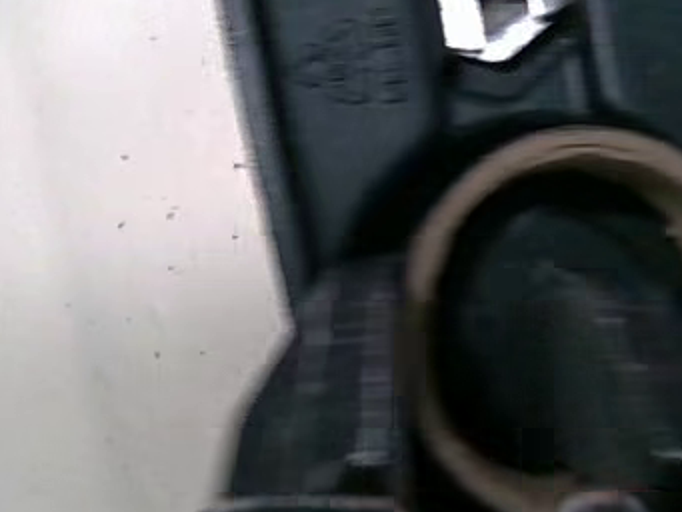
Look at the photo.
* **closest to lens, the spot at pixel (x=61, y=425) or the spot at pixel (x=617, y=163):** spot at pixel (x=617, y=163)
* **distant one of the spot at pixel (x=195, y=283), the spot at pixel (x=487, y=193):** spot at pixel (x=195, y=283)
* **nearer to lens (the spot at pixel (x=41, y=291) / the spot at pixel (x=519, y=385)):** spot at pixel (x=519, y=385)
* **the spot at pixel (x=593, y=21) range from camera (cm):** 10.2
